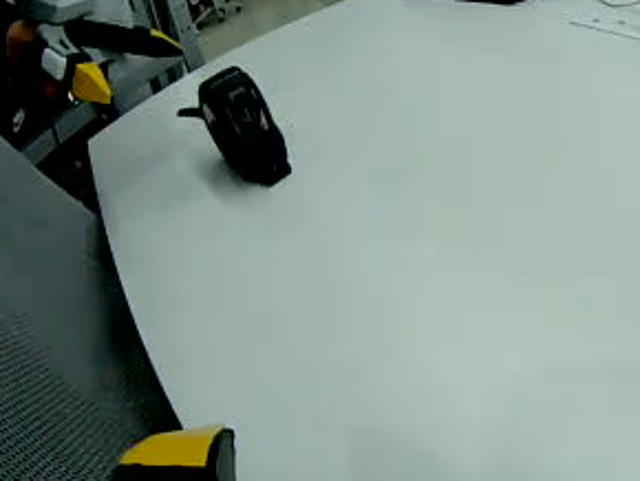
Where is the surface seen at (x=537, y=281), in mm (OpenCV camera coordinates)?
(119, 24, 239)

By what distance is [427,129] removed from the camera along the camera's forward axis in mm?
387

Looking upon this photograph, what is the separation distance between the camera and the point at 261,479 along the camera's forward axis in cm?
21.3

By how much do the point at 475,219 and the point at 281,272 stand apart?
13.3 cm

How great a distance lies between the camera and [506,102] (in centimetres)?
38.2

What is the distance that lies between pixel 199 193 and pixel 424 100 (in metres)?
0.229

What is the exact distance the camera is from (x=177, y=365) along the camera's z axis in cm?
28.5

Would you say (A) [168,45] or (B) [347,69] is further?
(B) [347,69]

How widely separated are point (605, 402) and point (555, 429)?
28mm

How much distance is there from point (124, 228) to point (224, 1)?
4.495 m

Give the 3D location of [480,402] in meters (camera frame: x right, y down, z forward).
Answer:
(0.071, 0.078, 0.203)

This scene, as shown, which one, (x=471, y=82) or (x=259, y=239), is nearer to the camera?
(x=259, y=239)

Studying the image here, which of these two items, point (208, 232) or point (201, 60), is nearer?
point (208, 232)

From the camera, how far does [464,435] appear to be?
0.637 feet

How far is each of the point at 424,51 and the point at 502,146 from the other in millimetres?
236

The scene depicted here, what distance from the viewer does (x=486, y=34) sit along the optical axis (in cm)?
51.8

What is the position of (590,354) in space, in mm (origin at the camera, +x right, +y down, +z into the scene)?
(128, 58, 196)

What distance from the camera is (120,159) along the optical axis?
1.825ft

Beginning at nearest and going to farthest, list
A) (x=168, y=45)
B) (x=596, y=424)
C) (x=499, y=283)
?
(x=596, y=424), (x=499, y=283), (x=168, y=45)

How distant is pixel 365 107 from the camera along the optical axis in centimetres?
45.0

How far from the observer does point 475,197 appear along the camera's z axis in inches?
12.03

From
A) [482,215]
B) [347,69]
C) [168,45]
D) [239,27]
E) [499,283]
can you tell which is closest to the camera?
[499,283]

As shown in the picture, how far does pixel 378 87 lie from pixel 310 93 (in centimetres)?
8.2
